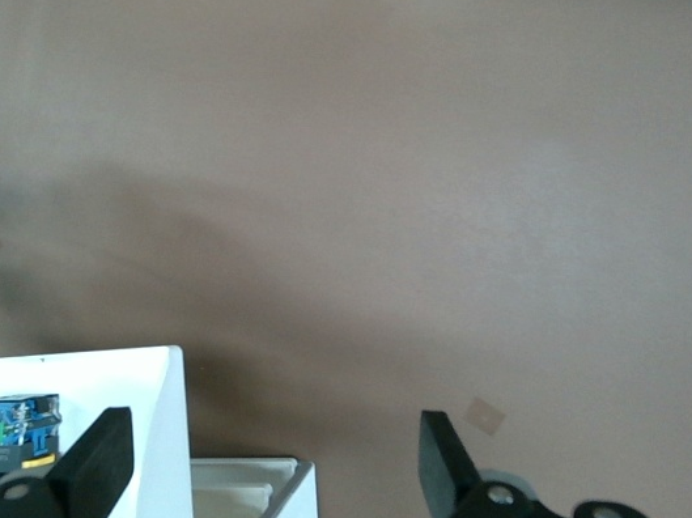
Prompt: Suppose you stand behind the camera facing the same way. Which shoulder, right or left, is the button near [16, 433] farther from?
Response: right

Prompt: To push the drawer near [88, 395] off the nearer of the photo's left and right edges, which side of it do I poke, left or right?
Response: right

